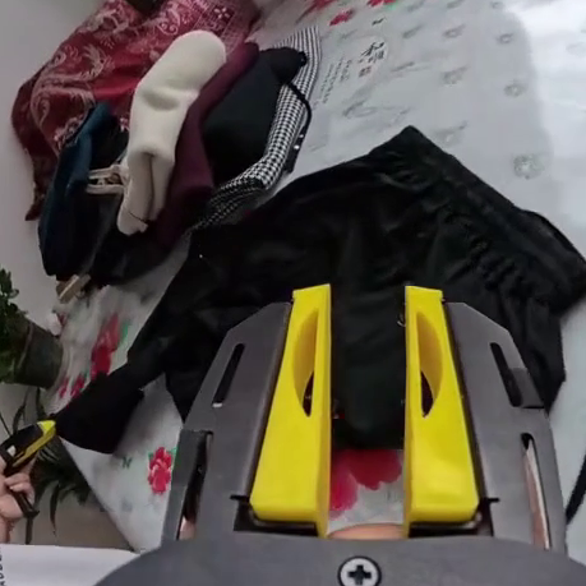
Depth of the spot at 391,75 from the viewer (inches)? 19.1
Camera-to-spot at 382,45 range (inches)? 21.7
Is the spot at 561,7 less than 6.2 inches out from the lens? no
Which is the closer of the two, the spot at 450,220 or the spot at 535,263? spot at 535,263
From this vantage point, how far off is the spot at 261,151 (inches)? 21.5
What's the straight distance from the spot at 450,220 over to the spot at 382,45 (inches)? 18.2
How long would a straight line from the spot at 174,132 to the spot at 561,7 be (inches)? 23.4
